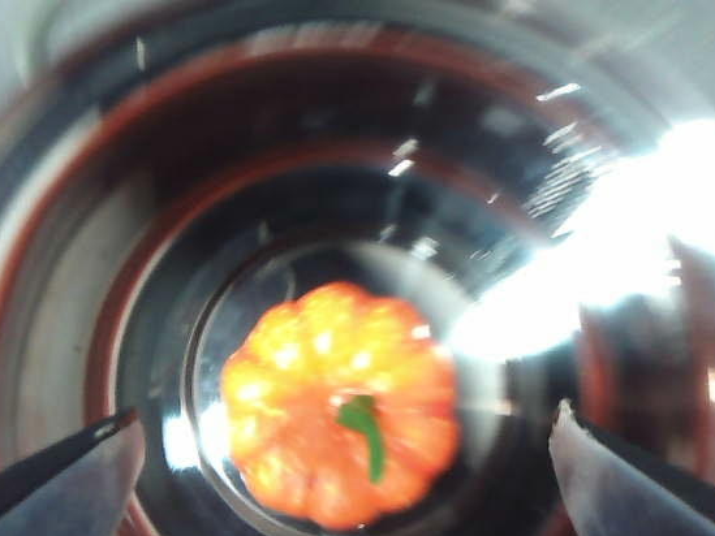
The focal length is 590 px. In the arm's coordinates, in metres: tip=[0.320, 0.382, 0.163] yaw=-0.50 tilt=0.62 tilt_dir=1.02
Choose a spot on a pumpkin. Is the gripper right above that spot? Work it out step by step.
Pumpkin: pixel (339, 405)
Where the gripper would land: (339, 434)
Gap right in the image: about 0.001 m
Gap up in the image: about 0.009 m
Image right, in the arm's axes = (cos(yaw), sin(yaw)) = (cos(-0.50), sin(-0.50)) = (0.878, -0.479)
Image up, in the arm's axes = (-sin(yaw), cos(yaw)) = (0.479, 0.878)
Move = gap right * image right + gap up * image up = 0.001 * (0.878, -0.479) + 0.009 * (0.479, 0.878) = (0.005, 0.007) m
Target = tip + move = (0.320, 0.382) + (0.005, 0.007) = (0.325, 0.389) m
Length of the move = sqrt(0.005^2 + 0.007^2) = 0.009 m
Lined up (within 0.02 m)? 0.009 < 0.02, so yes
